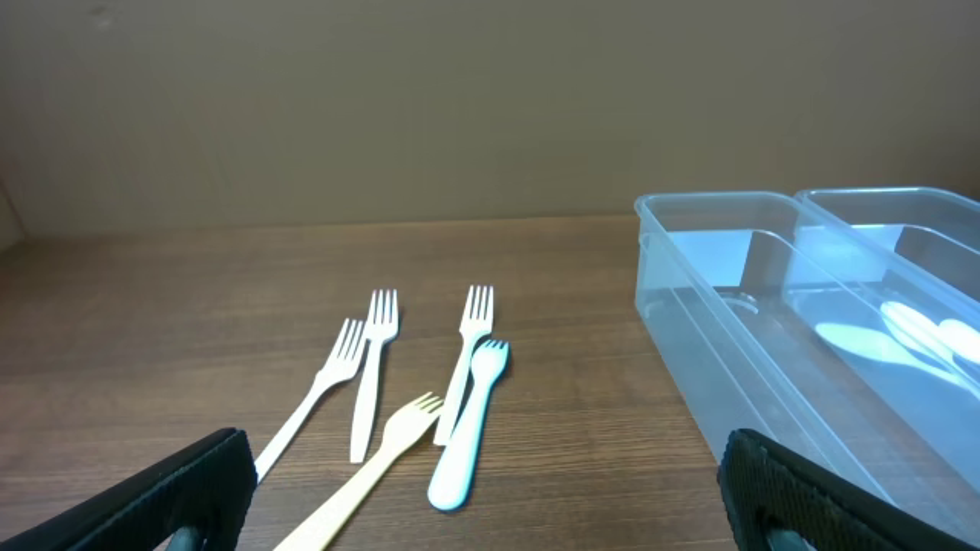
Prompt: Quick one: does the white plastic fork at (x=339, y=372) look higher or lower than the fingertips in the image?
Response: Higher.

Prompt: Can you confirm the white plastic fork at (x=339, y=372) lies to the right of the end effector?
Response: No.

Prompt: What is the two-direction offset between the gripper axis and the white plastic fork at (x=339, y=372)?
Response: Left: 115 mm; down: 158 mm.

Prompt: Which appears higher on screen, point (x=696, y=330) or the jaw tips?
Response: Point (x=696, y=330).

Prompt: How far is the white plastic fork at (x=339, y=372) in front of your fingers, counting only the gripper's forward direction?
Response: Approx. 235 mm.

